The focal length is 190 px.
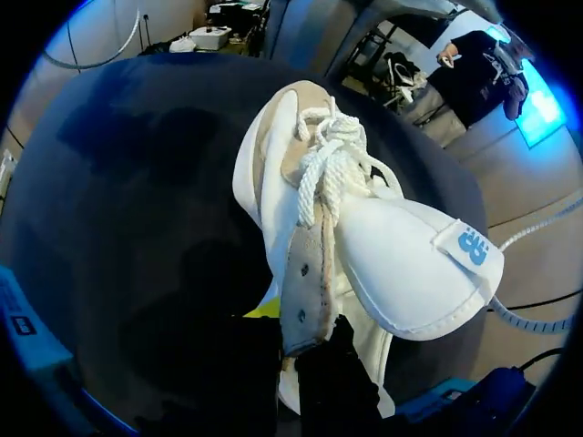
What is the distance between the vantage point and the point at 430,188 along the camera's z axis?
326mm

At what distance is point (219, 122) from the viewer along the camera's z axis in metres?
0.24

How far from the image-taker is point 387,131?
333mm

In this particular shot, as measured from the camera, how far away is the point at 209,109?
240mm

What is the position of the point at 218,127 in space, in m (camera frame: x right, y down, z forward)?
(-0.101, -0.134, 0.235)

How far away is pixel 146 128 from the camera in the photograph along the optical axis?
20.6cm

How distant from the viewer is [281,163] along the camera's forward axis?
110mm

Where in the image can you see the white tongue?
(410,268)

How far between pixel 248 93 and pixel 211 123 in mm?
93

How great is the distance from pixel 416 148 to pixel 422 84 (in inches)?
77.05

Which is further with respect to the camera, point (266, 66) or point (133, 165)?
point (266, 66)

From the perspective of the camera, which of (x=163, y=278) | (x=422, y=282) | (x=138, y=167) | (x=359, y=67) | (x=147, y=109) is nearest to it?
(x=422, y=282)

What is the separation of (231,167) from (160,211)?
0.10m

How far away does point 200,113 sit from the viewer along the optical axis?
0.771 ft

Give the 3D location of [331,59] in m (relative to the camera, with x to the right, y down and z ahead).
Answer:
(0.157, -0.621, 0.521)

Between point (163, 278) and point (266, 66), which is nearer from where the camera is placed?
point (163, 278)

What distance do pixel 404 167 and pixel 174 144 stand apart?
1.291ft

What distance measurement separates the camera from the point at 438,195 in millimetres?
330
